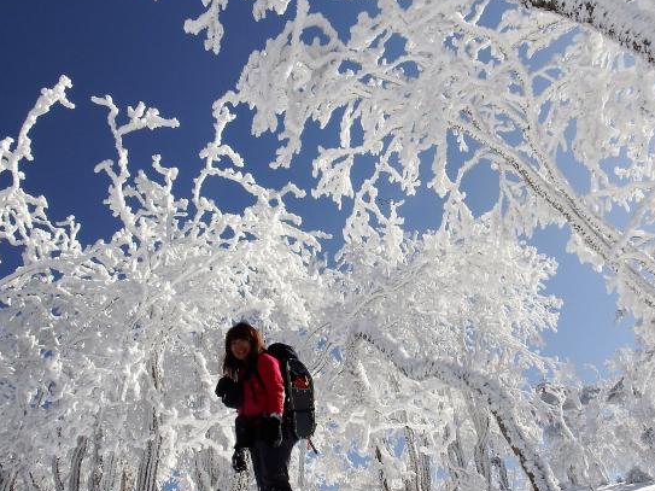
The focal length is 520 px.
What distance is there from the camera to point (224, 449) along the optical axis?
23.0ft

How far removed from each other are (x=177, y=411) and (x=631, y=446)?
80.0ft

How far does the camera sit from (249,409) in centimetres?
365

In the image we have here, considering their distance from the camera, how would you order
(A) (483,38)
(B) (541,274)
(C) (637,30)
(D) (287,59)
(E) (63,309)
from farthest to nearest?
1. (B) (541,274)
2. (E) (63,309)
3. (A) (483,38)
4. (D) (287,59)
5. (C) (637,30)

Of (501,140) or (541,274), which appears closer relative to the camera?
(501,140)

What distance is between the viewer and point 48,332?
6970 mm

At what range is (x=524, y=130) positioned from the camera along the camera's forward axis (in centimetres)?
375

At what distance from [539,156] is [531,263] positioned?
20.0 ft

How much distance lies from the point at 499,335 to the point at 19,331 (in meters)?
7.71

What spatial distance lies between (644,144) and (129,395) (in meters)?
6.19

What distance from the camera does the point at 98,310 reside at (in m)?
6.38

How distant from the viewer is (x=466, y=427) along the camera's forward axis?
1619cm

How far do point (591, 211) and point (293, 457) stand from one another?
818 cm

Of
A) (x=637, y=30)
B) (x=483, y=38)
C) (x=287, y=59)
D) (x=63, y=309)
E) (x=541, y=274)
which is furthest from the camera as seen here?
(x=541, y=274)

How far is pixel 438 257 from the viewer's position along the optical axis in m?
7.46

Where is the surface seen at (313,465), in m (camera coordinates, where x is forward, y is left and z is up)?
(12.60, 0.36, -5.48)

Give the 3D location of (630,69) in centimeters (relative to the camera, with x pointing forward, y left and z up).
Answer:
(337, -194, 112)

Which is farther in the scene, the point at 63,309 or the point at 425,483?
the point at 425,483

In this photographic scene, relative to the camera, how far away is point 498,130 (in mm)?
4160

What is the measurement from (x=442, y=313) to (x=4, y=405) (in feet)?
19.5

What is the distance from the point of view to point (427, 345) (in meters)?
8.79

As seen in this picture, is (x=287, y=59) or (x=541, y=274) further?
(x=541, y=274)

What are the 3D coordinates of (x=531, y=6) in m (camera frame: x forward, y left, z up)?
(2.54, -0.98, 1.14)
